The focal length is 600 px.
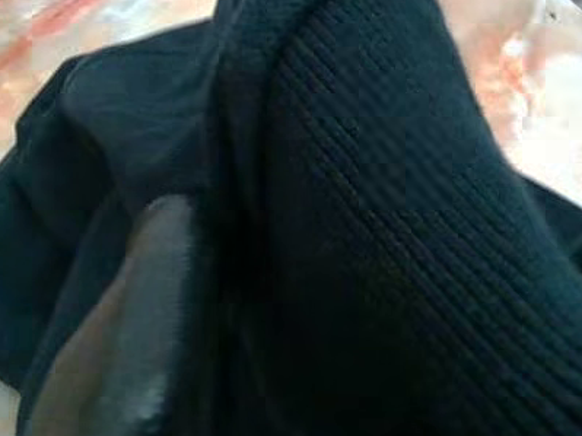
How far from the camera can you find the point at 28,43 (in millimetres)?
316

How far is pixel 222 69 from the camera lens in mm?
73

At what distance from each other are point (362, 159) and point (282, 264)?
2.0 centimetres

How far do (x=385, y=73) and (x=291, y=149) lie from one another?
0.045ft

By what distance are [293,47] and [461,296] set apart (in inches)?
1.30

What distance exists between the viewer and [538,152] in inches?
9.02

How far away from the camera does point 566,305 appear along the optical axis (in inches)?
2.48

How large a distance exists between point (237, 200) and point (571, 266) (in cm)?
4.2

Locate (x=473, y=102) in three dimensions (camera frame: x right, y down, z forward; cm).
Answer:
(2.2, -1.4, 7.0)

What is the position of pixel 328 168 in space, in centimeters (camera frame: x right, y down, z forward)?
(0.4, -0.5, 6.5)

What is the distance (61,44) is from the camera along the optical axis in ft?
1.02

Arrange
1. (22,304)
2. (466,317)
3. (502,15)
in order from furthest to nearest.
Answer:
(502,15) → (22,304) → (466,317)

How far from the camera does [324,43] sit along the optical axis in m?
0.07

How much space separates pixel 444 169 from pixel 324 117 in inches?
0.55

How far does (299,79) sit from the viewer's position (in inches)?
2.61

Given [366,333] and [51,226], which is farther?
[51,226]

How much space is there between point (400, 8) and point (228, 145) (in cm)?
2.8

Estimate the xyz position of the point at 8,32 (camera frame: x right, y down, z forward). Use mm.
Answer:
(-163, -106, 325)

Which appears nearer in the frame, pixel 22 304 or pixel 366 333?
pixel 366 333

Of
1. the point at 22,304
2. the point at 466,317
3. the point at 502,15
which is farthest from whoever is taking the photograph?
the point at 502,15

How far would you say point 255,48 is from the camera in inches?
2.69

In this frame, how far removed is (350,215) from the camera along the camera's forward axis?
0.06 m
